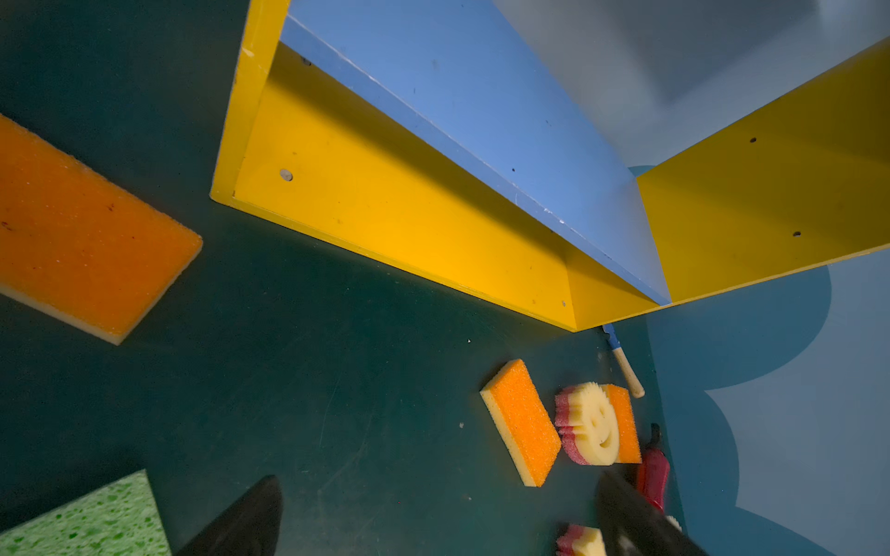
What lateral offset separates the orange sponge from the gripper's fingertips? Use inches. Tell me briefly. About 7.1in left.
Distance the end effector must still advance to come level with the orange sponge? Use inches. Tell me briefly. 4.0in forward.
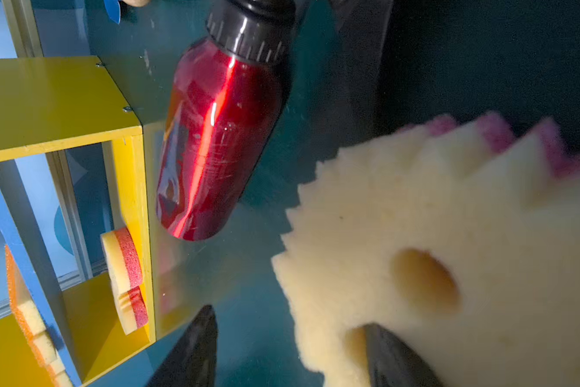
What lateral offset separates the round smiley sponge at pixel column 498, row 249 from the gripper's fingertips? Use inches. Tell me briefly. About 1.9in right.
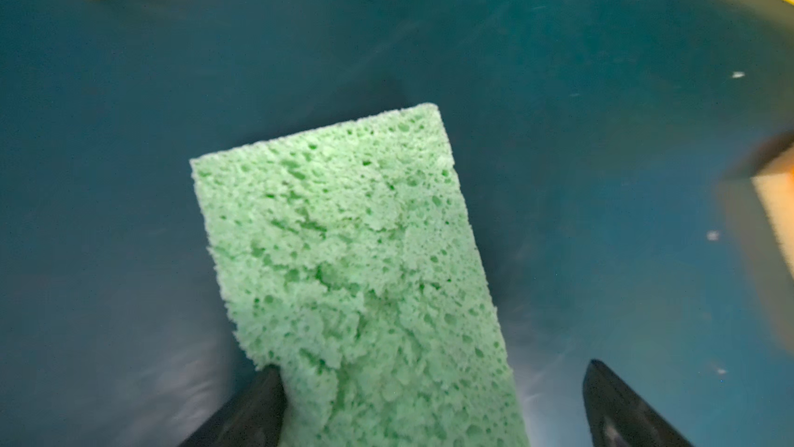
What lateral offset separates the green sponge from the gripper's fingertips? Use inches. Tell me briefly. About 0.9in left.
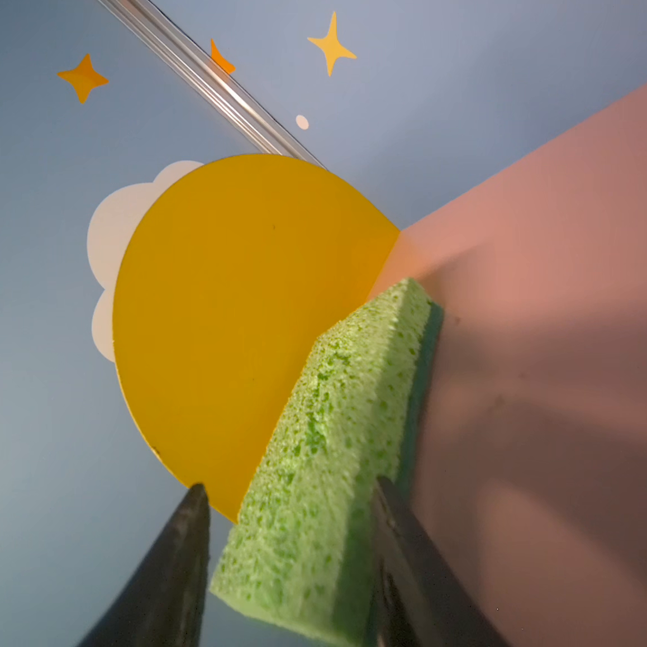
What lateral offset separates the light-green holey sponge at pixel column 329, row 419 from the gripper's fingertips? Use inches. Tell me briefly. About 0.7in right.
